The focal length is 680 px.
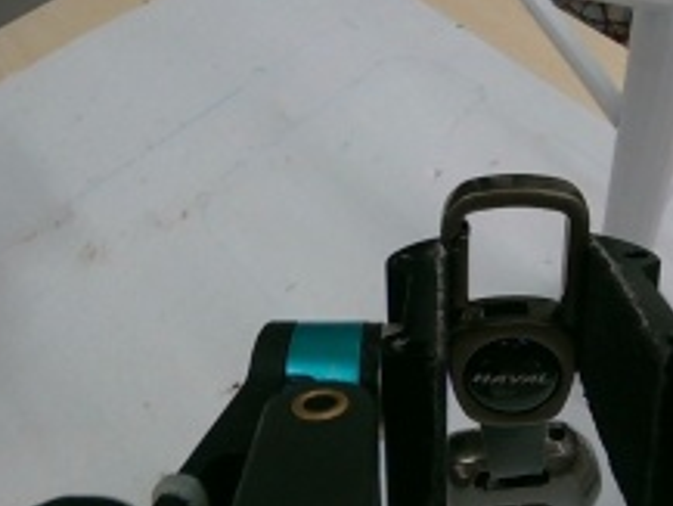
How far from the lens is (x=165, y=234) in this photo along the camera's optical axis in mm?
395

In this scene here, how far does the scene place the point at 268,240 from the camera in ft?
1.24

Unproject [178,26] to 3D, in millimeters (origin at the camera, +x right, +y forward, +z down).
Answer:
(-107, 497, -158)

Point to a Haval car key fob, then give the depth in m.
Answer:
(513, 377), 0.092 m

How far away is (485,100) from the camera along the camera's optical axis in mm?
397

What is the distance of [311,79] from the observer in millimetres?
439

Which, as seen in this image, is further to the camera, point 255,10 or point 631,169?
point 255,10

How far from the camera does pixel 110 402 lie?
1.131 feet

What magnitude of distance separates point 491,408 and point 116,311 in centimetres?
31.0

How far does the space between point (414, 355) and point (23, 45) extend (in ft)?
1.81

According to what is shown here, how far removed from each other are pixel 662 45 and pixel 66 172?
0.37m

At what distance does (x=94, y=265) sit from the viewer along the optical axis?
15.52 inches

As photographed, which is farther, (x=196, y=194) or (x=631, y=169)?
(x=196, y=194)

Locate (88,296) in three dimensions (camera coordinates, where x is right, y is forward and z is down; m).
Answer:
(-0.129, 0.384, 0.023)

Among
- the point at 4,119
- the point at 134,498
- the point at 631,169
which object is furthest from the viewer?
the point at 4,119

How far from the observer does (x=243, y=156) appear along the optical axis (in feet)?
1.36

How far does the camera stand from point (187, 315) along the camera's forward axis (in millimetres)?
362

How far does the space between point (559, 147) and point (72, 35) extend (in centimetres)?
37.5
